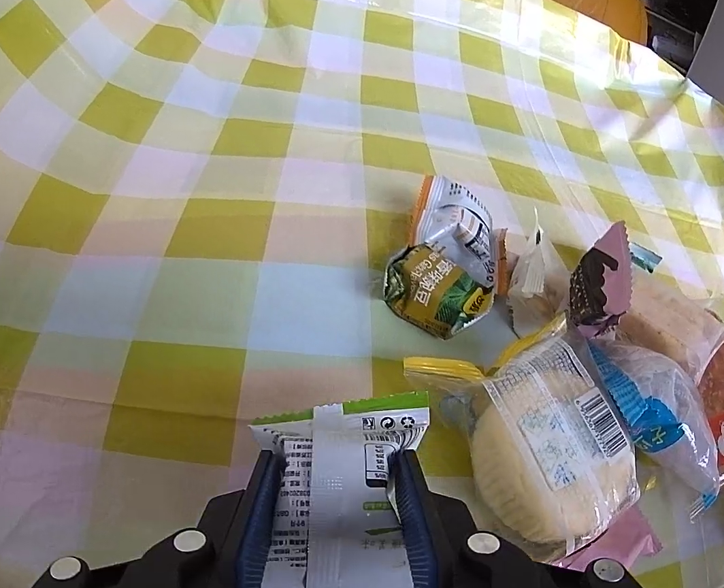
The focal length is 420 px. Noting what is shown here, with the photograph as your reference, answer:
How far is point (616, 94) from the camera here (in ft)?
1.531

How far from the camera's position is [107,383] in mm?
159

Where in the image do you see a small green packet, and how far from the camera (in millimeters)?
(439, 296), 194 millimeters

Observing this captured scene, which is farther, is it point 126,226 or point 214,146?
point 214,146

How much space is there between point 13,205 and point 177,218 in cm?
11.5

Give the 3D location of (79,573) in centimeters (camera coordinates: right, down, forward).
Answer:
(-5.3, 5.0, 5.1)

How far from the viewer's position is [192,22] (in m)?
0.354

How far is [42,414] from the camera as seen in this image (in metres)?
0.142

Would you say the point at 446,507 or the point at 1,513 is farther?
the point at 1,513

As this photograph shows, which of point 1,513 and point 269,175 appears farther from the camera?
point 269,175

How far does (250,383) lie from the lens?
173 mm

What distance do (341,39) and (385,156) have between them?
19.8 cm

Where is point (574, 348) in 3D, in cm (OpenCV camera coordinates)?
(8.8, 2.0, 15.7)

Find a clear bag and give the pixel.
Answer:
(548, 452)

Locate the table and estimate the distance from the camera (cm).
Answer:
(133, 214), 23.2 cm

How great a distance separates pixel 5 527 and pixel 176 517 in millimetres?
83

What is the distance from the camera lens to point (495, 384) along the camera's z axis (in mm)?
141

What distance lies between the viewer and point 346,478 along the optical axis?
0.103m

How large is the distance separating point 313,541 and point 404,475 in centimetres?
3.0

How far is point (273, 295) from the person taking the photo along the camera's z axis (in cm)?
20.7
